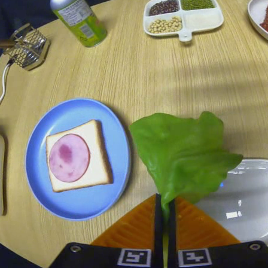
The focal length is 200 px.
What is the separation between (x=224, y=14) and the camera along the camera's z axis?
0.285 metres

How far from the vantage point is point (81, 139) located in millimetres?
286

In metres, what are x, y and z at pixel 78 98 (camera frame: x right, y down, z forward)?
(-0.090, -0.063, 0.301)

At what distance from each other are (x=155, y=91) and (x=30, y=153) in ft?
0.822

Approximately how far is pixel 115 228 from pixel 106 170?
0.164 meters

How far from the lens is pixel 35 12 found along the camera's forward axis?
24.45 inches

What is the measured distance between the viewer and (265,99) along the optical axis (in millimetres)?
222

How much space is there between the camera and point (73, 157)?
0.283 metres

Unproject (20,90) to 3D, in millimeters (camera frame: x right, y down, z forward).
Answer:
(-308, -122, 446)

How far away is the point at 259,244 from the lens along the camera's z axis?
62 millimetres

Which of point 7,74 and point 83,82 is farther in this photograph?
point 7,74

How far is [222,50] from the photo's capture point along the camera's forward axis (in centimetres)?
26.8

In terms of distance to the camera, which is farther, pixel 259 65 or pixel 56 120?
pixel 56 120

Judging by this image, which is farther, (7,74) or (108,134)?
(7,74)

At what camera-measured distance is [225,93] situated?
248 millimetres

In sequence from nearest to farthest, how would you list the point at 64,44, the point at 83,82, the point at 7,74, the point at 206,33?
1. the point at 206,33
2. the point at 83,82
3. the point at 64,44
4. the point at 7,74

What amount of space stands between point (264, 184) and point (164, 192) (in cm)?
14.0

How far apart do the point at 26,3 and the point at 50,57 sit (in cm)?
48.3

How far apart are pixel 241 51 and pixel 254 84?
75 mm

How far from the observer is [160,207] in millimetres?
125

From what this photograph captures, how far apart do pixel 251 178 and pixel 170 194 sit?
0.126 meters

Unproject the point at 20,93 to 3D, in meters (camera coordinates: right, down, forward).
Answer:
(-0.303, -0.112, 0.442)

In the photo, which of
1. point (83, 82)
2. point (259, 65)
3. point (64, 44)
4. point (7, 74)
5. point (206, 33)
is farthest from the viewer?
point (7, 74)
